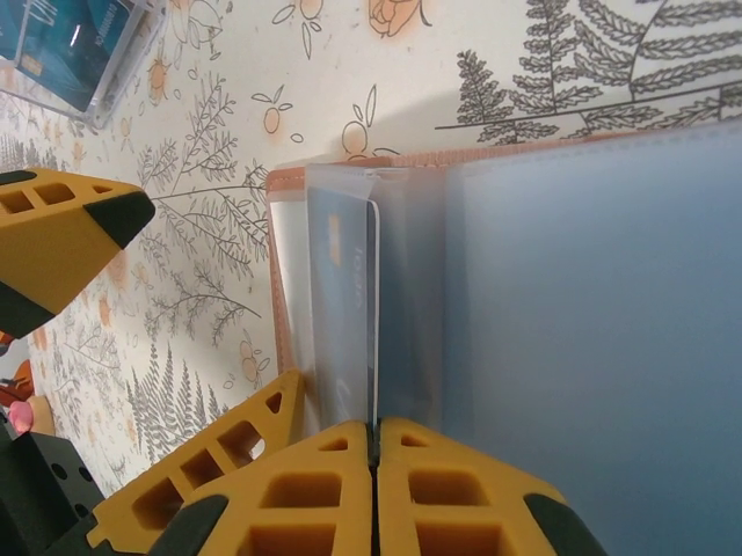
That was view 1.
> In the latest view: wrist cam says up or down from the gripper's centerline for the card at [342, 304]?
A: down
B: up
B
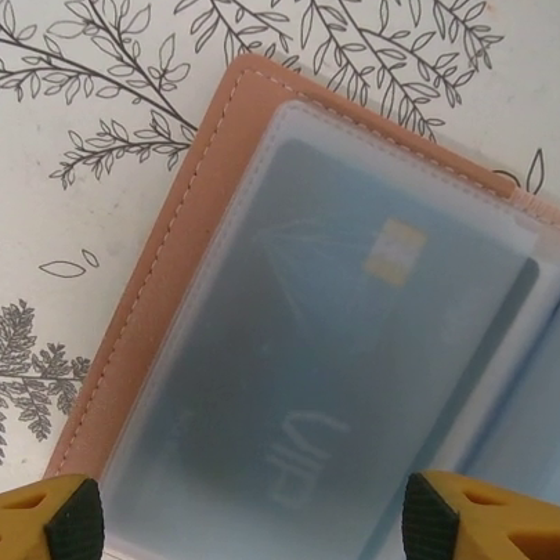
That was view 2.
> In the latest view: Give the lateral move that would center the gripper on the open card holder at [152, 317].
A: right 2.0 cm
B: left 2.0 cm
B
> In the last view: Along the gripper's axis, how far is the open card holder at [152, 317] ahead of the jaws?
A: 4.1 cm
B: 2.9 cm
B
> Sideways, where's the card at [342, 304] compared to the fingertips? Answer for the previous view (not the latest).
left 0.7 cm
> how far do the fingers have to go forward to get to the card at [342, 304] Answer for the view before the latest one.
1.8 cm
